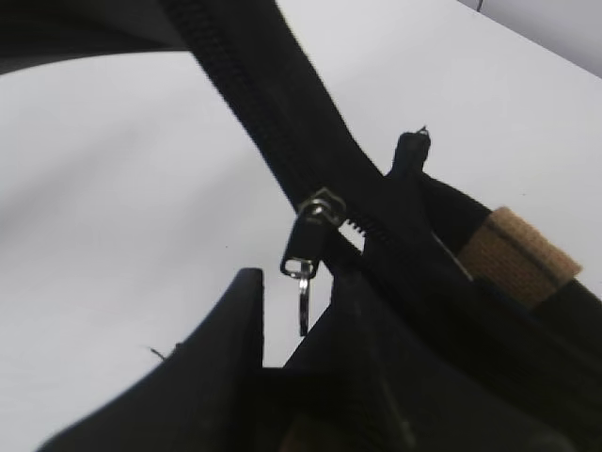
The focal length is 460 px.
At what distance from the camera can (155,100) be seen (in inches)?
15.63

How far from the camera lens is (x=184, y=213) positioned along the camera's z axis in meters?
0.344

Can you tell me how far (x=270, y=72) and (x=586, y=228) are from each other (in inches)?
11.71

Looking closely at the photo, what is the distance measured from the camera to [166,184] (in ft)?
1.173

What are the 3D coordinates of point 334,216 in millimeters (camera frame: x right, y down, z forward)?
(7, 2, 108)

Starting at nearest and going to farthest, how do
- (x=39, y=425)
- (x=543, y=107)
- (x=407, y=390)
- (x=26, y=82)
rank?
(x=407, y=390) < (x=39, y=425) < (x=543, y=107) < (x=26, y=82)

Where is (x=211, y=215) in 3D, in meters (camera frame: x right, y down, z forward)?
(-0.068, 0.005, 0.342)

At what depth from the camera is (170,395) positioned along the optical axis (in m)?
0.067

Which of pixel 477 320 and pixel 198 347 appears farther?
pixel 477 320

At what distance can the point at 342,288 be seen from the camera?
0.104m

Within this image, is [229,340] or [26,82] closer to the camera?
[229,340]

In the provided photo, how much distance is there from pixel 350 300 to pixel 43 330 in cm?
28.9

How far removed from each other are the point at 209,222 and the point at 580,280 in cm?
25.1

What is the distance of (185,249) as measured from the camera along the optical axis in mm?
330

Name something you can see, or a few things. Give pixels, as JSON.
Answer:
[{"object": "silver zipper", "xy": [303, 258]}]

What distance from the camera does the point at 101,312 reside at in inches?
12.37

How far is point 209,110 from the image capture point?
38.7cm

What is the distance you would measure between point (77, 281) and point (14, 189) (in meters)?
0.103
